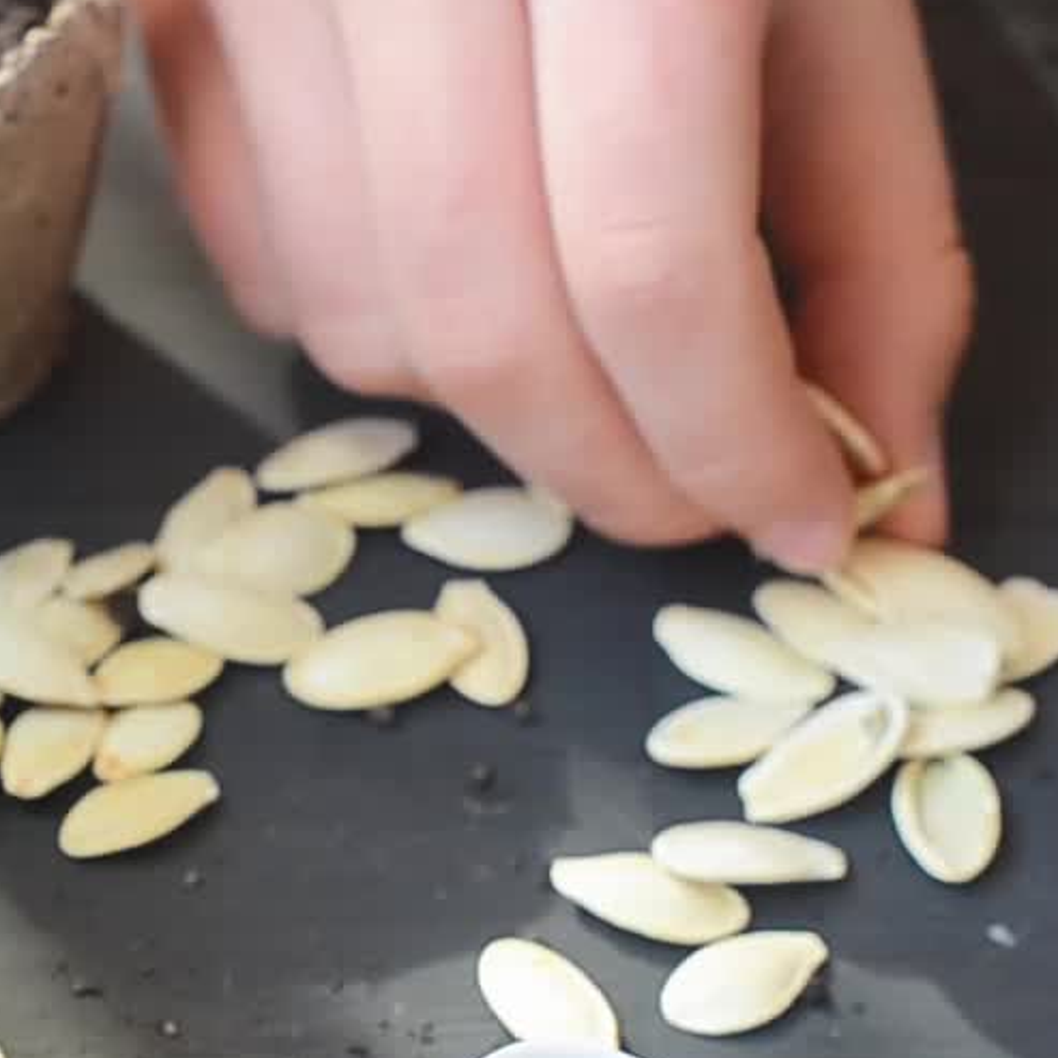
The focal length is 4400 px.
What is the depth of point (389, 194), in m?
0.484
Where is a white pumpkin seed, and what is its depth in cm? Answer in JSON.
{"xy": [649, 898], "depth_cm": 47.6}
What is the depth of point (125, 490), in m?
0.521
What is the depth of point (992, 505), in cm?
52.0
